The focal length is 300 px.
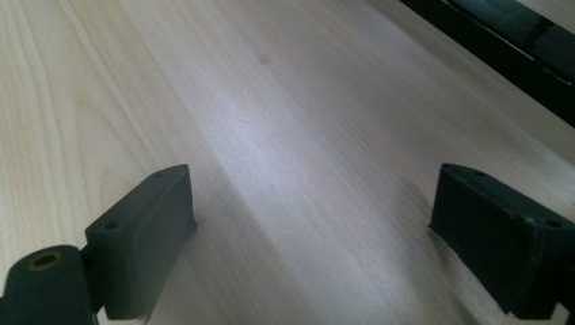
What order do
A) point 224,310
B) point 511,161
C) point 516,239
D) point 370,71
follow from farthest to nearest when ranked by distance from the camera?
point 370,71 → point 511,161 → point 224,310 → point 516,239

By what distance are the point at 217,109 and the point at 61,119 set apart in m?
0.065

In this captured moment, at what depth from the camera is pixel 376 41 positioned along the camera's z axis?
0.144 meters

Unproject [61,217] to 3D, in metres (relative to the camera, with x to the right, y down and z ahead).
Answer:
(-0.078, 0.019, 0.102)

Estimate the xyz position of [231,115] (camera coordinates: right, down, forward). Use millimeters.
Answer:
(-23, -19, 123)

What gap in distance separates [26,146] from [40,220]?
0.035 metres

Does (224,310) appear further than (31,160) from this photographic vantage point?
No

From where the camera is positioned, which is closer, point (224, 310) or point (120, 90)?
point (224, 310)

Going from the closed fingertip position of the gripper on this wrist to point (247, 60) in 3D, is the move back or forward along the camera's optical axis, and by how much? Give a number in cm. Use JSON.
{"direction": "forward", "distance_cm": 2.6}

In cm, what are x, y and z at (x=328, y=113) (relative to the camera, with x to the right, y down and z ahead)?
(1.7, -2.1, 12.3)

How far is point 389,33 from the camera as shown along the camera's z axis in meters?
0.147

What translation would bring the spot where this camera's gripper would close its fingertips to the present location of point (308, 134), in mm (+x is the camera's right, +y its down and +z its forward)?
(0, -18, 6)

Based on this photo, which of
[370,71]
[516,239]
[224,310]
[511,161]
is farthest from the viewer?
[370,71]

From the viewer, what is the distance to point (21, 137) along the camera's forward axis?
0.118 metres

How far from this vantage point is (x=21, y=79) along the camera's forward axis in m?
0.133

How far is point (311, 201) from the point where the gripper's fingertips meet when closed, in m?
0.011

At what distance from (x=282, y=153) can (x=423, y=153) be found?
54mm

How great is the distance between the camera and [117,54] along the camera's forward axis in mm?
141

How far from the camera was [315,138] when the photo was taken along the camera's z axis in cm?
11.7

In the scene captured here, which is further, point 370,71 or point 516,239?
point 370,71

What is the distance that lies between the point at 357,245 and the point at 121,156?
0.307 feet

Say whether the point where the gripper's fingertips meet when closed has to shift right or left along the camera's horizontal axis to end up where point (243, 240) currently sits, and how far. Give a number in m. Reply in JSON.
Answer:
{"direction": "left", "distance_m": 0.023}

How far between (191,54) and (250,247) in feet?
0.317

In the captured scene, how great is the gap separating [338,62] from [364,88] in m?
0.019

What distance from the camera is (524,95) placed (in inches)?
4.97

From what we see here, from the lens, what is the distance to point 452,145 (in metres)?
0.115

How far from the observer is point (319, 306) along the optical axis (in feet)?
0.289
